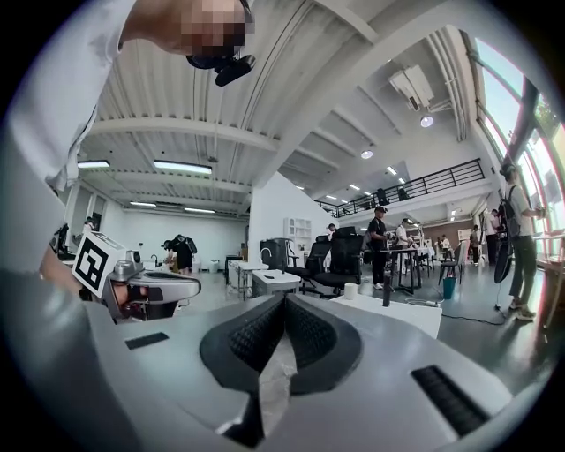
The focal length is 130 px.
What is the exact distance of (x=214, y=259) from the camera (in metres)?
5.85

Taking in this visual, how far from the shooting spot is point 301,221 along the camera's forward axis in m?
4.91

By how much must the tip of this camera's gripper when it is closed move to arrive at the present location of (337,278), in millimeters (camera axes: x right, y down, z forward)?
(705, 617, 1572)

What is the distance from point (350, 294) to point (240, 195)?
4.72m

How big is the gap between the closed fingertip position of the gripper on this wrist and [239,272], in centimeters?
320.1

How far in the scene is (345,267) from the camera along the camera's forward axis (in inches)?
76.26

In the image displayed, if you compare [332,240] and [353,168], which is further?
[353,168]

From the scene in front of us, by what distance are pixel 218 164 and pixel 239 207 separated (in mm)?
2832

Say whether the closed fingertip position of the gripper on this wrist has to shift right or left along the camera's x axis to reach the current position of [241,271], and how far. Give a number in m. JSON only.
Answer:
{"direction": "left", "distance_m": 1.052}

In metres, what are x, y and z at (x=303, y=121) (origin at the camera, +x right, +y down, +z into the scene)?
(0.231, -1.431, 1.491)

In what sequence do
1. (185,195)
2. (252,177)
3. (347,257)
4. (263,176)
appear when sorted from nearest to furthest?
(347,257) → (263,176) → (252,177) → (185,195)

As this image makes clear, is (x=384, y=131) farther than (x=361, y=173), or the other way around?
(x=361, y=173)

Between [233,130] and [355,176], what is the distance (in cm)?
747.5

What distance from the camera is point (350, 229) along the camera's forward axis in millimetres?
2034

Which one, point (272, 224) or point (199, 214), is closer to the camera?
point (272, 224)

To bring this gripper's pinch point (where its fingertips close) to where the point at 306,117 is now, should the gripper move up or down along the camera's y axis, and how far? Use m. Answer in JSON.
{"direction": "up", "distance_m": 1.484}

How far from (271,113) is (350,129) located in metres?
5.78

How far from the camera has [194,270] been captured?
525.6 centimetres

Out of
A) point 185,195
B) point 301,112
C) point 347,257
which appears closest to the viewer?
point 301,112

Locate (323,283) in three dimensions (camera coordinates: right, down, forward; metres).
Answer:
(0.499, 0.729, 1.666)

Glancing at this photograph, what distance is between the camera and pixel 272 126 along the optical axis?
182.7 cm

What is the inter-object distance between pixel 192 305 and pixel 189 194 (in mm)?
3979

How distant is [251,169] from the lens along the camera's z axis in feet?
10.01

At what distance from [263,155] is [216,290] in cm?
359.9

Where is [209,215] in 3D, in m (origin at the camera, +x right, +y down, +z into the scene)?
(-3.602, -0.614, 5.815)

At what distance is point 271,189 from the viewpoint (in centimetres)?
457.4

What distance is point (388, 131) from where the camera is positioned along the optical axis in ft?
15.15
